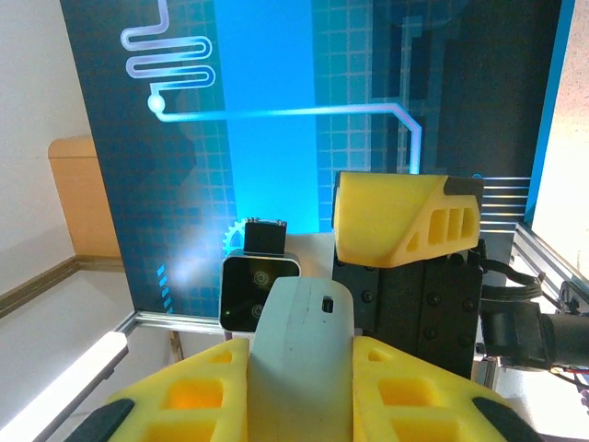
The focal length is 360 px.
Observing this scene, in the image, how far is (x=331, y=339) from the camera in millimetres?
85

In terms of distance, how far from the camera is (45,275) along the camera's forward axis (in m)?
1.89

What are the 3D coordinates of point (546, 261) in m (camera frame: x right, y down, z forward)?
(0.413, 0.060, 0.589)

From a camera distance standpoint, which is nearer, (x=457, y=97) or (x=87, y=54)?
(x=457, y=97)

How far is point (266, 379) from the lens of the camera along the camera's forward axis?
0.252ft

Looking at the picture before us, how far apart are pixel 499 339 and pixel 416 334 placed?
0.33 meters

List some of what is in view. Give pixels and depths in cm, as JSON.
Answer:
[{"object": "case", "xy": [299, 354], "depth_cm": 8.0}]

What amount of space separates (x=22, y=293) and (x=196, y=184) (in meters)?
1.52

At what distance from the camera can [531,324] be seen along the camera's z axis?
427mm

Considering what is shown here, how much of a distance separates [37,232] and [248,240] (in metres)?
2.11

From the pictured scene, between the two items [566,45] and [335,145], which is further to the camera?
[335,145]

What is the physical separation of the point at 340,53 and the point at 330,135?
0.502ft

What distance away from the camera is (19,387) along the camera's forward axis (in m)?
1.60

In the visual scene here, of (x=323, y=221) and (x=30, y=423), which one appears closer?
(x=30, y=423)

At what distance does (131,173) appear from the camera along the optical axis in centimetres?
85.6

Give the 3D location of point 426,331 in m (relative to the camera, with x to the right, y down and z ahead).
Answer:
(0.060, 0.049, 0.165)

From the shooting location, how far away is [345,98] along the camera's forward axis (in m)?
0.70

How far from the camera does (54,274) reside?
1929mm
